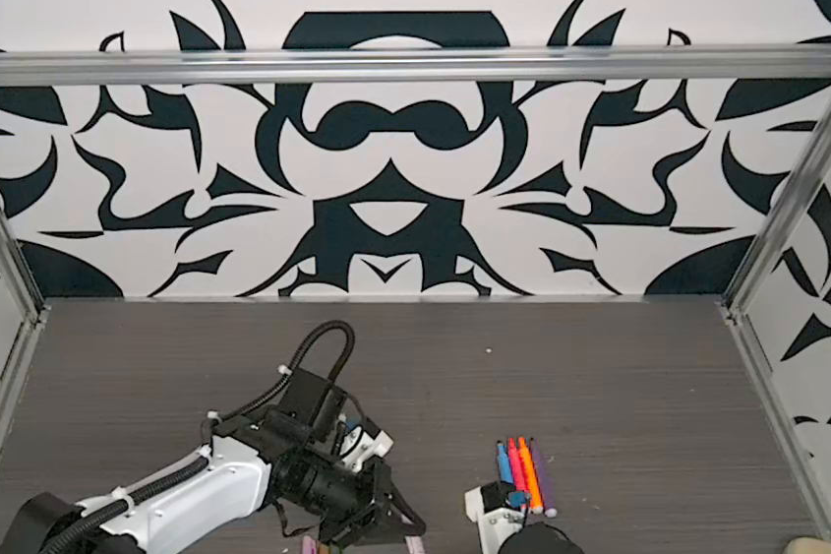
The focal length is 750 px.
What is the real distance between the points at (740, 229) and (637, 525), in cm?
51.9
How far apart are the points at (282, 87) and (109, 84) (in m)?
0.229
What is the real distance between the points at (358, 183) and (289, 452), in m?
0.569
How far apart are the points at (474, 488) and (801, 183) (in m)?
0.724
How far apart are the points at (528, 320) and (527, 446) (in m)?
0.297
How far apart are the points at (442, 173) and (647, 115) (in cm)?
29.1
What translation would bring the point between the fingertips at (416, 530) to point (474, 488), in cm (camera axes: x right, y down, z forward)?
5.3, -5.9, -7.6
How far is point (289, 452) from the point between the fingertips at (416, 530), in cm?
23.6
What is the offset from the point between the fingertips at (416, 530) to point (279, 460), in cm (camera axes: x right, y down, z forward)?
-13.6, -9.9, -17.4
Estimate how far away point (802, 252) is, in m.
1.126
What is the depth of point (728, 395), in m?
1.131
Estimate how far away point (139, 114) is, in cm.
101.5
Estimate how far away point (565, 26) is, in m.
0.932
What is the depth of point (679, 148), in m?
1.067
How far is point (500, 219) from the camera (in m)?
1.156
